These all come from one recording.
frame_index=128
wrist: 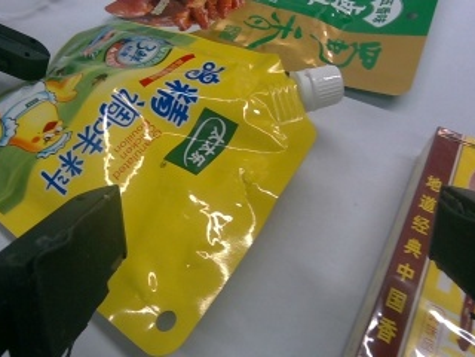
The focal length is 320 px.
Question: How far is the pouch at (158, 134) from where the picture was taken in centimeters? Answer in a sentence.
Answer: It's roughly 15.4 centimetres from the lens.

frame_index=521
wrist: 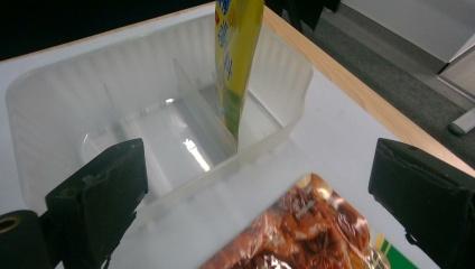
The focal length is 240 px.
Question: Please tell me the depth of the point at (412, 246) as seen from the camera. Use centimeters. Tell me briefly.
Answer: 22.6 centimetres, roughly.

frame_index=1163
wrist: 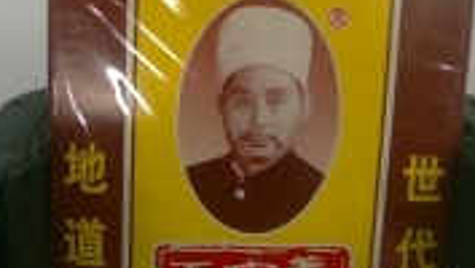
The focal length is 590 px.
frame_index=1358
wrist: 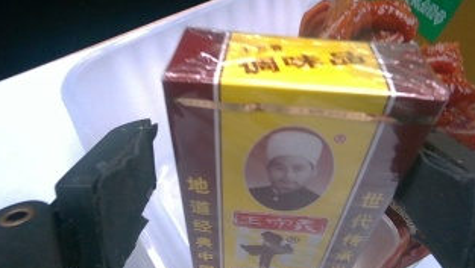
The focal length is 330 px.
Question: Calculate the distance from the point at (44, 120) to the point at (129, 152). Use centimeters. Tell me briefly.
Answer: 22.8 centimetres

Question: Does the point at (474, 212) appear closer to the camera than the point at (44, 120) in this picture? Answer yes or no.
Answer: yes

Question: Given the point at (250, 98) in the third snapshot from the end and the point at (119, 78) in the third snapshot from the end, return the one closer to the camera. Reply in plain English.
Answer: Should be the point at (119, 78) in the third snapshot from the end.

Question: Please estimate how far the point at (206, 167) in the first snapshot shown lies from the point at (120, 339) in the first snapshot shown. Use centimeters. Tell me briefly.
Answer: Somewhere around 8.1 centimetres.

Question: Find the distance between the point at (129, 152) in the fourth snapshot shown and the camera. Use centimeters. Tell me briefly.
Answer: Close to 8.1 centimetres.

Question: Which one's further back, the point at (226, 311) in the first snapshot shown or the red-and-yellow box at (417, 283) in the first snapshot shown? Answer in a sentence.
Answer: The more distant is the point at (226, 311) in the first snapshot shown.

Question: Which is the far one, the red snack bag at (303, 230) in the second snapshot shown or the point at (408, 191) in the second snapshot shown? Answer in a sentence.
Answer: The red snack bag at (303, 230) in the second snapshot shown is farther.

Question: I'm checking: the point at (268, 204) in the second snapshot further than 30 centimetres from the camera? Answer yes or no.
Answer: no

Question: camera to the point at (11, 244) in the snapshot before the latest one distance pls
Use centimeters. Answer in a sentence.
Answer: That's 6.8 centimetres.

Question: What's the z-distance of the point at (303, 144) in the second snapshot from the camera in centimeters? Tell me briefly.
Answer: Around 28.1 centimetres.

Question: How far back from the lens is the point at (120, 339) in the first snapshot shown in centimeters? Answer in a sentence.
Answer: It's 13.5 centimetres away.

